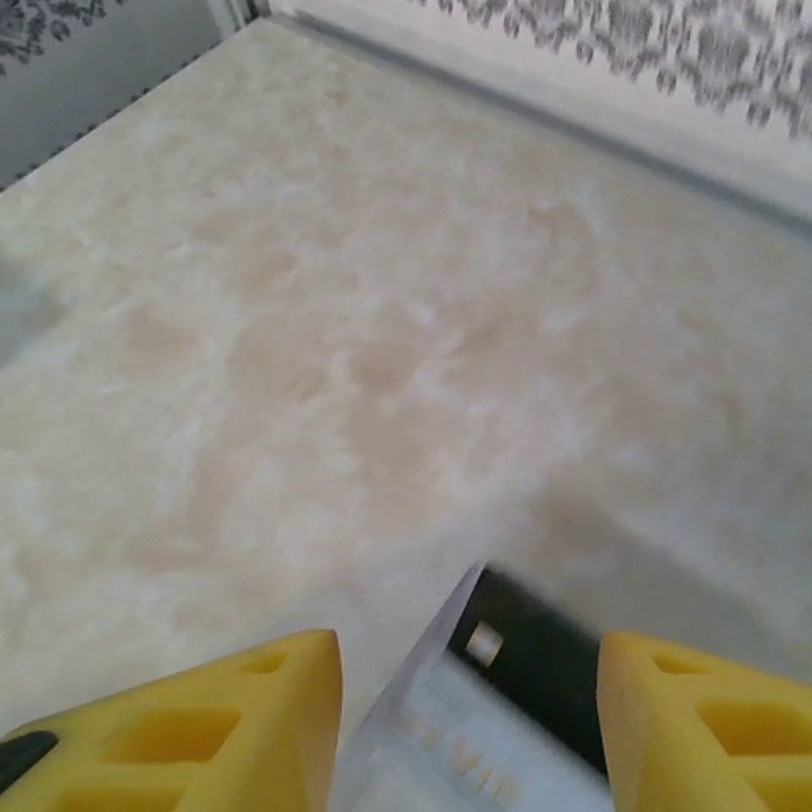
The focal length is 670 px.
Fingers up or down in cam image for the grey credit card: Down
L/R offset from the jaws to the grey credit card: 0.6 centimetres right
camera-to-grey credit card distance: 22.0 centimetres
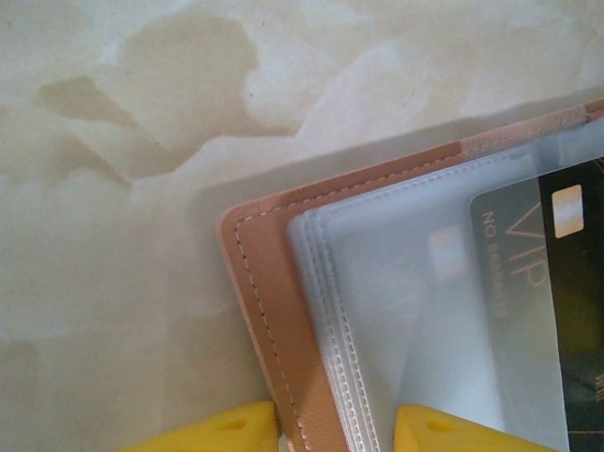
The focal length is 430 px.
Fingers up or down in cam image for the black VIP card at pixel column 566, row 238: Up
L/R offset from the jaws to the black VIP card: 5.4 centimetres right
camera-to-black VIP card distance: 10.2 centimetres
